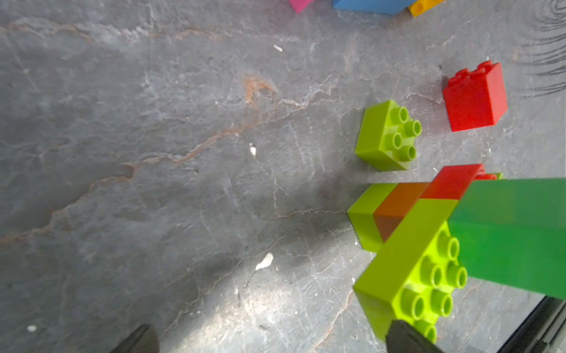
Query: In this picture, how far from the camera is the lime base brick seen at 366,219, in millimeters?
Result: 155 millimeters from the camera.
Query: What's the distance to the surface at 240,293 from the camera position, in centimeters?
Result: Its depth is about 12.0 centimeters.
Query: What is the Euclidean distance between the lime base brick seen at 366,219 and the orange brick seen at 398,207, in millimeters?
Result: Around 19 millimeters.
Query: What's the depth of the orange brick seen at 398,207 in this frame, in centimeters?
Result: It's 14.6 centimeters away.
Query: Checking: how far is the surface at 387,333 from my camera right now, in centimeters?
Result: That's 9.4 centimeters.
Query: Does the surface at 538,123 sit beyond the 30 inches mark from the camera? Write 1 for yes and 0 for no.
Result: 0
